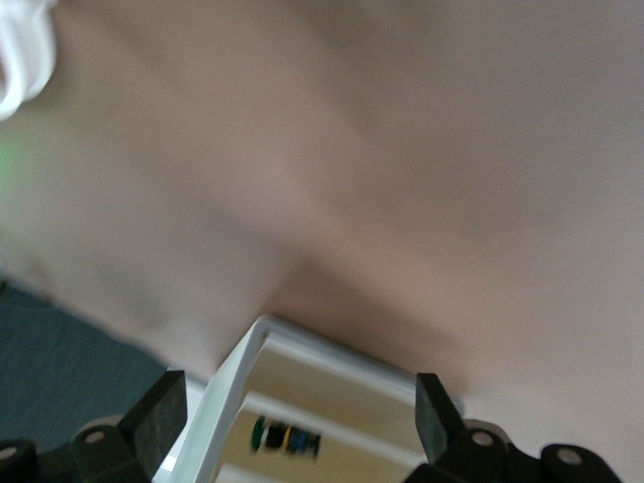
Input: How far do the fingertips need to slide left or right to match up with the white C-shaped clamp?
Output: Left by 0.142 metres.
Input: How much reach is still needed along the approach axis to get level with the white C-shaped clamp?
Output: Roughly 0.049 metres.
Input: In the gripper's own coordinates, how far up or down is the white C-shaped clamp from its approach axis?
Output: Up by 0.161 metres.
